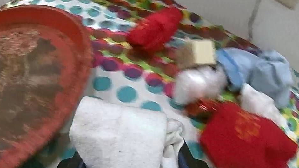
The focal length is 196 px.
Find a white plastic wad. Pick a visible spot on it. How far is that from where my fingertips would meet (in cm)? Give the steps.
Where the fingertips would meet: pixel (134, 146), depth: about 12.9 cm
White plastic wad: pixel (196, 80), depth: about 20.6 cm
Forward = object depth - fingertip depth = 20.6 - 12.9 = 7.7 cm
Right of the fingertips: about 6.9 cm
Down from the fingertips: about -5.1 cm
Total distance = sqrt(forward^2 + right^2 + down^2) = sqrt(7.7^2 + 6.9^2 + (-5.1)^2) = 11.5 cm
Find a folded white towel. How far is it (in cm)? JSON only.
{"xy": [120, 144], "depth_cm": 9.2}
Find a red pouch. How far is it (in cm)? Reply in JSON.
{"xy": [247, 144], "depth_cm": 15.2}
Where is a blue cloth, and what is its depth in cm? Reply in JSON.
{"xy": [266, 70], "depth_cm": 20.6}
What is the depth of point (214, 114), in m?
0.19
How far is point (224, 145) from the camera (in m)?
0.16
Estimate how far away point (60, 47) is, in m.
0.28
